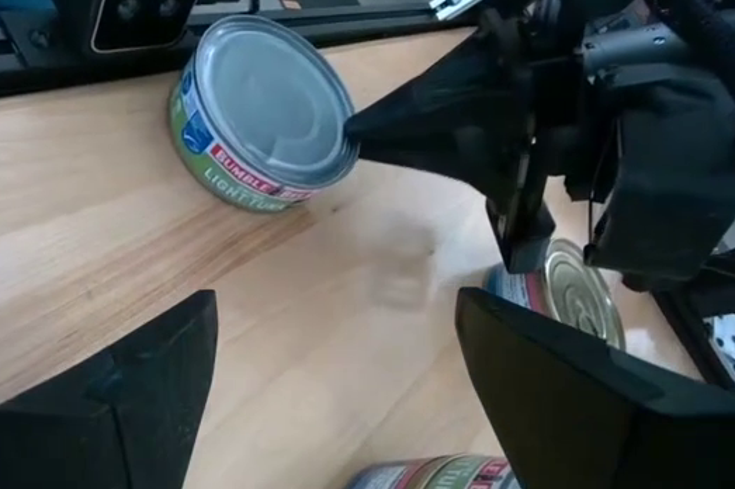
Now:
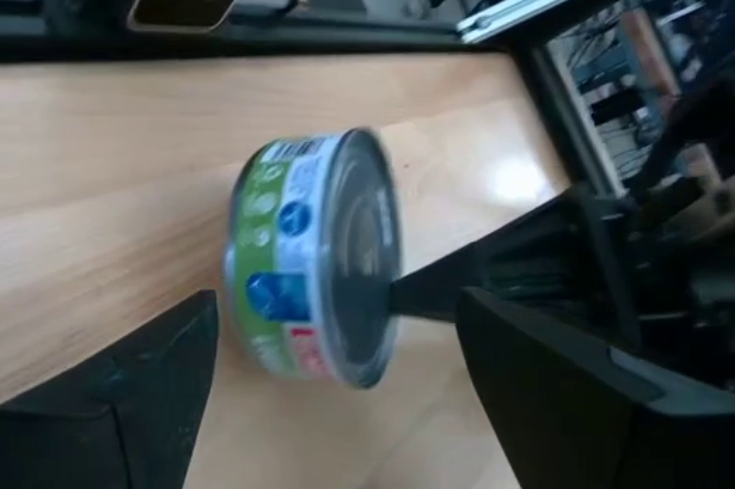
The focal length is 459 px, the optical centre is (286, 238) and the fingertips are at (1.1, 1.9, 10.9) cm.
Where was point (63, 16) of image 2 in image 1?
[33, 49]
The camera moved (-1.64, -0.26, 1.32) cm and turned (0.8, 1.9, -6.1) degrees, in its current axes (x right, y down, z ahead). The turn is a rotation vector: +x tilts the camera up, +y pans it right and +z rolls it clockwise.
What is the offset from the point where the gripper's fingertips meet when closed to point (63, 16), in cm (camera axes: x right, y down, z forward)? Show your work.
Same point in image 1: (33, 49)
Lens distortion: small
With the camera's turn undone = (33, 49) rotated by (-0.8, -1.9, 6.1) degrees = (36, 26)
Parallax in x = 36 - 63 = -27 px
Pixels from centre = 36 - 286 = -250 px
Depth = (focal length * move right - pixels from centre * move ahead) / parallax = (459 * (-1.64) - (-250) * 1.32) / (-27) = (-752.76 - (-330)) / (-27) = -422.76 / (-27) = 15.7 cm
Right of the camera = (x - centre x) * depth / focal length = (63 - 286) * 15.7 / 459 = -7.6 cm
Down from the camera = (y - centre y) * depth / focal length = (16 - 238) * 15.7 / 459 = -7.6 cm
Offset = (right, down, depth) - fingertips = (-7.6, -7.6, 15.7) - (1.1, 1.9, 10.9) = (-8.7, -9.5, 4.8) cm
Between the fingers? no
